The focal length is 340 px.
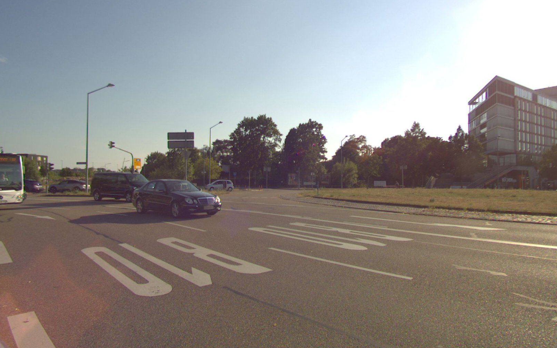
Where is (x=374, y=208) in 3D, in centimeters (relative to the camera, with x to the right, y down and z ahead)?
(435, 154, 1586)

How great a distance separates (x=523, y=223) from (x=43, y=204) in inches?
1019

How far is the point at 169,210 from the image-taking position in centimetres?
1298

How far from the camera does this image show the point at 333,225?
10.8 m

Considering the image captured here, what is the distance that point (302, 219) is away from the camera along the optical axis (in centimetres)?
1233

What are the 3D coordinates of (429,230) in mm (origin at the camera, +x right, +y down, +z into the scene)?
(4097, 1487, 9544)

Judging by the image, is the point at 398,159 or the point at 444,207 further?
the point at 398,159

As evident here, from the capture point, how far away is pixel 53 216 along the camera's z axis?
1438 centimetres

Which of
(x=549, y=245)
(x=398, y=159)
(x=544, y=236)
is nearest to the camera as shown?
(x=549, y=245)

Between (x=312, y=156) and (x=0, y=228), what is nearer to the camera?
(x=0, y=228)

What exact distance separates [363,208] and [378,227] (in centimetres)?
592

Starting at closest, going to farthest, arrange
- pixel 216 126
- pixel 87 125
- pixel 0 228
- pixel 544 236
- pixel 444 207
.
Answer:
pixel 544 236 → pixel 0 228 → pixel 444 207 → pixel 87 125 → pixel 216 126

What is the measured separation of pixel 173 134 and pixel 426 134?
5809cm

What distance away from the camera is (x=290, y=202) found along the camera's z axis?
69.5ft

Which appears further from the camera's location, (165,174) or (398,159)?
(398,159)

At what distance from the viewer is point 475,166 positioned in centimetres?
6641

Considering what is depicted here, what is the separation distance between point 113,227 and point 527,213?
47.0ft

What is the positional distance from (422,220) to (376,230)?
3269mm

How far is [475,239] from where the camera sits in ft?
27.4

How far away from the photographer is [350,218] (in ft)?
41.1

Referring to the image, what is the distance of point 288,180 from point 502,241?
72169mm

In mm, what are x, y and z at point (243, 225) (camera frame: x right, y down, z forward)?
(-1118, 1590, 10951)

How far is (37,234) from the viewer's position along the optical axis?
920 cm
